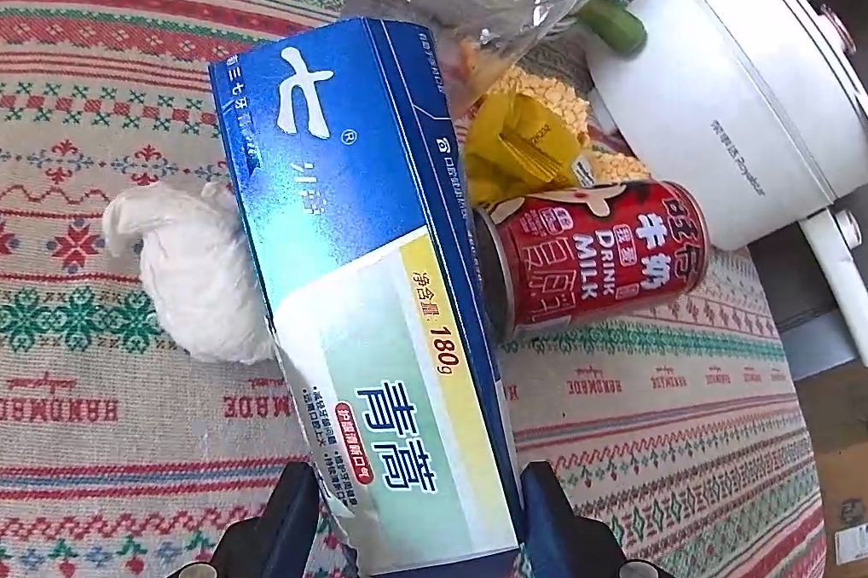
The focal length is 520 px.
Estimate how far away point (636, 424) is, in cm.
23.6
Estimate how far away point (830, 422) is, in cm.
93.2
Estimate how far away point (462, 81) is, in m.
0.161
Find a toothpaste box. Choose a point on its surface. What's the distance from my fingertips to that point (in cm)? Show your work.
Where the fingertips would meet: at (421, 477), depth: about 13.1 cm
Toothpaste box: at (366, 296), depth: about 9.7 cm
Forward = object depth - fingertip depth = 9.7 - 13.1 = -3.4 cm
Right of the fingertips: about -1.0 cm
Down from the fingertips: about -4.3 cm
Distance = sqrt(forward^2 + right^2 + down^2) = sqrt((-3.4)^2 + (-1.0)^2 + (-4.3)^2) = 5.6 cm
